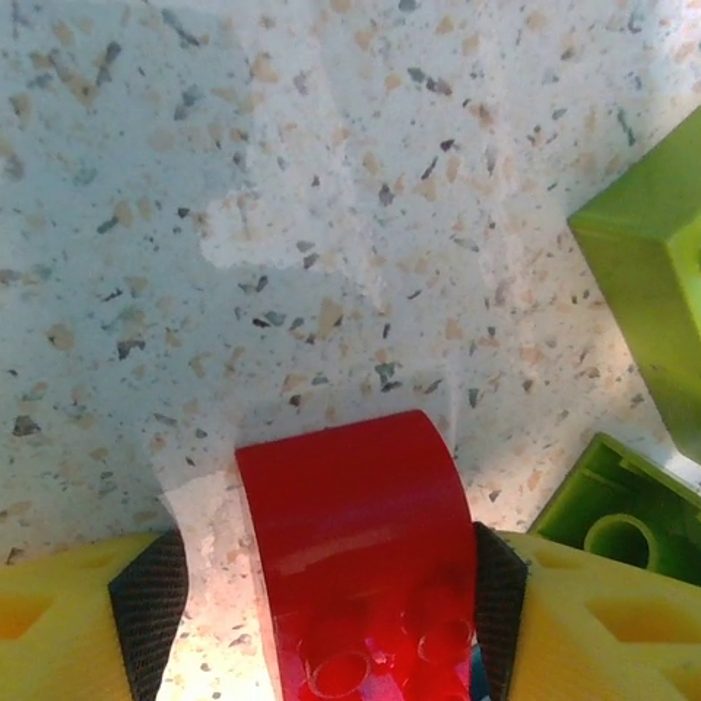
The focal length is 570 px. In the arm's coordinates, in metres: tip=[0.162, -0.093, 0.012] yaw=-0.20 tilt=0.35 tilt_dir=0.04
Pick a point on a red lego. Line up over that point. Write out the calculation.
Red lego: at (351, 562)
Going straight down, the gripper lands at: (321, 558)
Offset right in the image ≈ 0.000 m
Offset up in the image ≈ 0.010 m
Image right, in the arm's axes = (cos(yaw), sin(yaw)) = (cos(-0.20), sin(-0.20)) = (0.980, -0.199)
Image up, in the arm's axes = (-sin(yaw), cos(yaw)) = (0.199, 0.980)
Move = offset right × image right + offset up × image up = 0.000 × (0.980, -0.199) + 0.010 × (0.199, 0.980) = (0.002, 0.010) m
New position = tip + move = (0.162, -0.093) + (0.002, 0.010) = (0.164, -0.083) m
Length of the move = √(0.002² + 0.010²) = 0.010 m
Lined up to begin with (within 0.02 m)? 0.010 < 0.02, so yes
